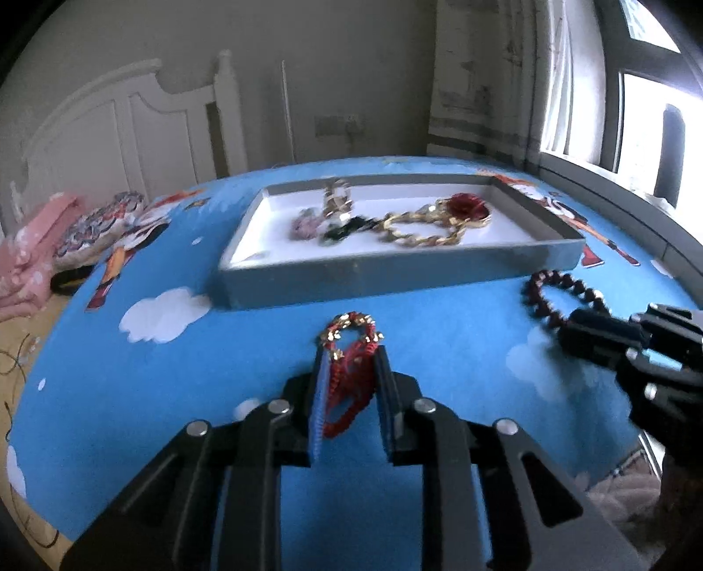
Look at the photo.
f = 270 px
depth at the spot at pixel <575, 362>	117 mm
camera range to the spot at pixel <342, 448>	99 mm
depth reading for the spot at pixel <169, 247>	256 mm
